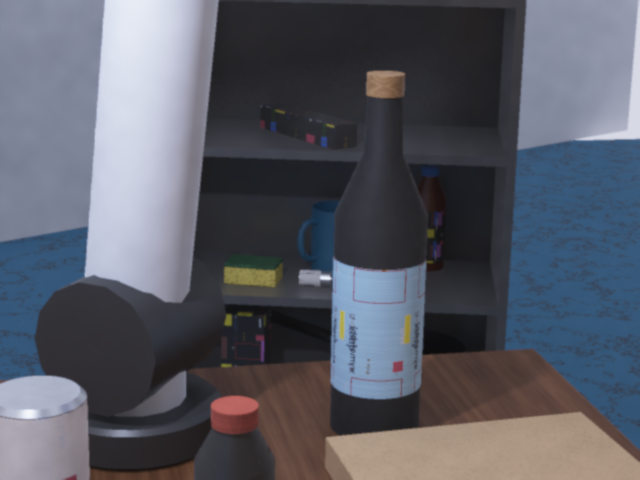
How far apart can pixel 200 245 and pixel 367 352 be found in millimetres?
1227

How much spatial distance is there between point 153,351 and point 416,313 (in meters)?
0.219

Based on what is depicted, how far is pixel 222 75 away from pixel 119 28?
4.033ft

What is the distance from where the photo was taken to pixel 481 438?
100.1 cm

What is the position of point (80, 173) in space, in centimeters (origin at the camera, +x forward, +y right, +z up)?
(413.7, -77.9, 21.6)

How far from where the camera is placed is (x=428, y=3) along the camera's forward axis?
6.064ft

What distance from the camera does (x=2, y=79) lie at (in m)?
3.885

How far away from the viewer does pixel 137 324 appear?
37.71 inches

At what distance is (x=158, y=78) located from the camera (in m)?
0.926

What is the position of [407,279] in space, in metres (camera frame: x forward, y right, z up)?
(1.019, 0.070, -0.032)

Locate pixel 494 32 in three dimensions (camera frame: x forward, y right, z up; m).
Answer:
(2.091, 0.287, 0.341)

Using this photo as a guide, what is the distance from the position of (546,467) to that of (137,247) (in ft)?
1.148

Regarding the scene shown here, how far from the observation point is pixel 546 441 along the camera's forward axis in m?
0.998

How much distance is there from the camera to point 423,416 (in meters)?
1.107

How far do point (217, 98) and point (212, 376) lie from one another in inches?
40.93

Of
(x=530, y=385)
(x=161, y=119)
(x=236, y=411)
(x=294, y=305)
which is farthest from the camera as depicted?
(x=294, y=305)

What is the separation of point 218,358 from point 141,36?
141.5 centimetres

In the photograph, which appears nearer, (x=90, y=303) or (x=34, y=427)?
(x=34, y=427)

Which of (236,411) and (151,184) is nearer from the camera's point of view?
(236,411)

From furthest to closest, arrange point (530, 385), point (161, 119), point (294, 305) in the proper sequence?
1. point (294, 305)
2. point (530, 385)
3. point (161, 119)

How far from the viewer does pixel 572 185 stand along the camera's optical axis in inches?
193.28

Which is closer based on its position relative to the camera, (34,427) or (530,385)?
(34,427)

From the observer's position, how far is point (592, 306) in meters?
3.499
